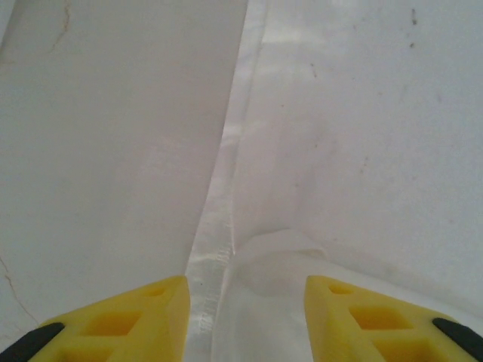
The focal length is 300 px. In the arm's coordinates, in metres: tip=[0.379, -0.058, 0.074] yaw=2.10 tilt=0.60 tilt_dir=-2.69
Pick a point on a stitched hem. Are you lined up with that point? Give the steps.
Stitched hem: at (215, 241)
Going straight down, the gripper lands at: (240, 266)
Gap right in the picture ~ -0.013 m
Gap up in the picture ~ 0.012 m
Picture right, in the arm's axes = (cos(yaw), sin(yaw)) = (cos(2.10), sin(2.10)) = (-0.505, 0.863)
Picture up, in the arm's axes = (-sin(yaw), cos(yaw)) = (-0.863, -0.505)
Move = gap right * picture right + gap up * picture up = -0.013 * (-0.505, 0.863) + 0.012 * (-0.863, -0.505) = (-0.004, -0.017) m
Goal = tip + move = (0.379, -0.058) + (-0.004, -0.017) = (0.375, -0.075) m
Length of the move = sqrt((-0.004)**2 + (-0.017)**2) = 0.017 m
Lined up (within 0.02 m)? 0.017 < 0.02, so yes
